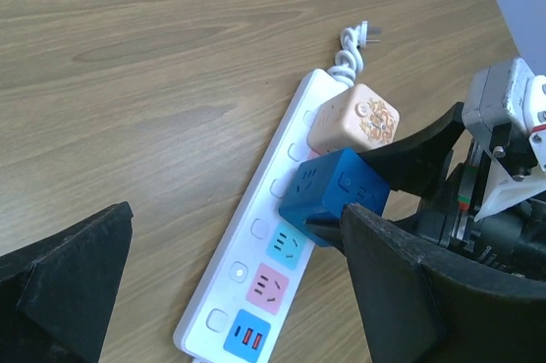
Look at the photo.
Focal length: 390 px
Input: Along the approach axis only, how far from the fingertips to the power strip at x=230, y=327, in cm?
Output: roughly 1.4 cm
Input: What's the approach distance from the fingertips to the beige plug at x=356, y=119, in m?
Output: roughly 0.163 m
